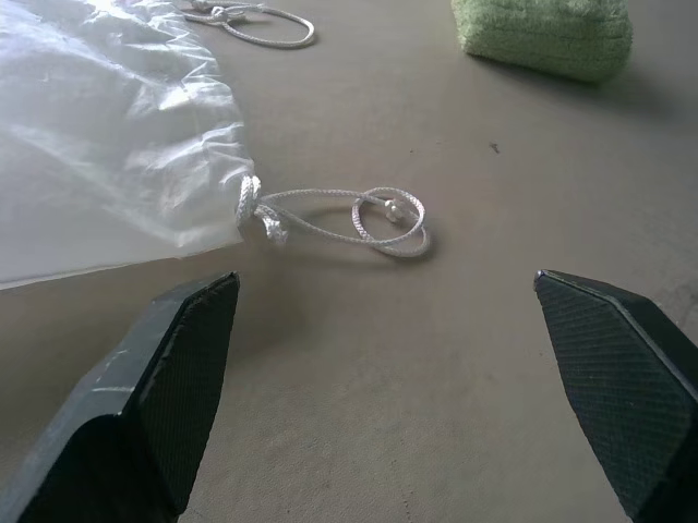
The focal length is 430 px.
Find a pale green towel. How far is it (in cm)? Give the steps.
Pixel: (575, 38)
Opposite edges: (460, 41), (630, 41)
Apparent span = 630 - 460 = 170 px
Physical span ≈ 11.4 cm
Distance = focal length × physical span / apparent span = 430 × 11.4 / 170 = 28.8 cm
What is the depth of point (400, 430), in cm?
12.6
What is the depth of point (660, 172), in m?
0.25
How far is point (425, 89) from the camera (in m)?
0.26
